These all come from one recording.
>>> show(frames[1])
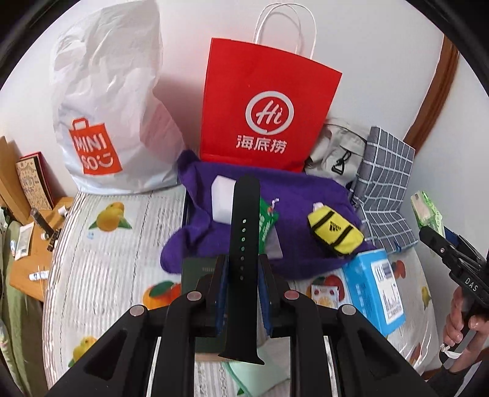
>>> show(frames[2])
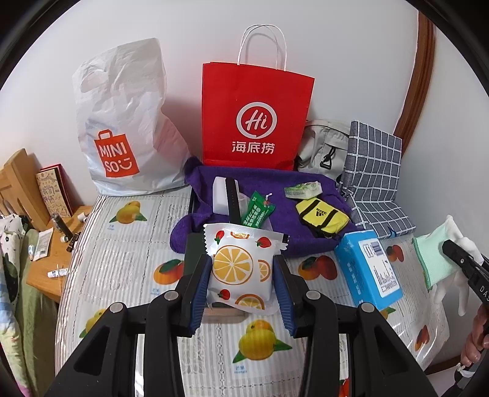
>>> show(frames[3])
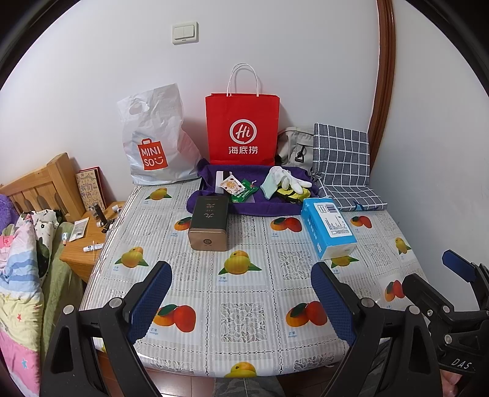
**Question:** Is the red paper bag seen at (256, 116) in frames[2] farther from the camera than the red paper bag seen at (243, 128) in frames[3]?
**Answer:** Nope

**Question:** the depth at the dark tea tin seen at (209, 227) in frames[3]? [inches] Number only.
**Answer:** 14.9

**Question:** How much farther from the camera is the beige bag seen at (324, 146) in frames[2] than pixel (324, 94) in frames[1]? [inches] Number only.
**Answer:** 6.9

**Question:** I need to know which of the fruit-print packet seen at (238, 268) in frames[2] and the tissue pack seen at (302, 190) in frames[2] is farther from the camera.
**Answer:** tissue pack

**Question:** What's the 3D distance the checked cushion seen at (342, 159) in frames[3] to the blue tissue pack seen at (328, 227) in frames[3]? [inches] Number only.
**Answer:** 12.8

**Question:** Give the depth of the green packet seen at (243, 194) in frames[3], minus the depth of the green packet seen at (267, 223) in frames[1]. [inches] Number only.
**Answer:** 8.5

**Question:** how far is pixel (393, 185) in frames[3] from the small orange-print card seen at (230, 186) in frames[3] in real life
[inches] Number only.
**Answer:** 27.0

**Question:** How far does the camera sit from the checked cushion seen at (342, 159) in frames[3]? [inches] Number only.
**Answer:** 22.5

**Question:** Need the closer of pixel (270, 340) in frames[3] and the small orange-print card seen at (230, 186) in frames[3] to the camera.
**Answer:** pixel (270, 340) in frames[3]

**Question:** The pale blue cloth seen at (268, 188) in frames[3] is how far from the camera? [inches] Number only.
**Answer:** 21.5

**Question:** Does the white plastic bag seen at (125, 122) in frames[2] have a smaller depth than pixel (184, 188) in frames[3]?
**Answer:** Yep

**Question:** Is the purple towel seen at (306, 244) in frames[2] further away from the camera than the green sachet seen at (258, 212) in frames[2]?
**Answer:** Nope

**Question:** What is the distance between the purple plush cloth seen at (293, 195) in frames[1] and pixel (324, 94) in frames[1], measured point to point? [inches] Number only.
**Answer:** 8.7

